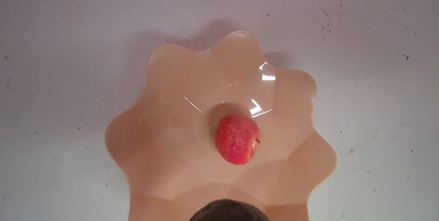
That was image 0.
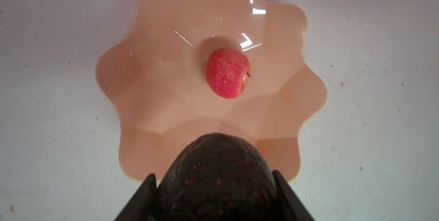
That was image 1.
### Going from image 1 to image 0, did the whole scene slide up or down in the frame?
down

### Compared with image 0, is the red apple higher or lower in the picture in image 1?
higher

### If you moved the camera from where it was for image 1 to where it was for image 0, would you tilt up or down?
up

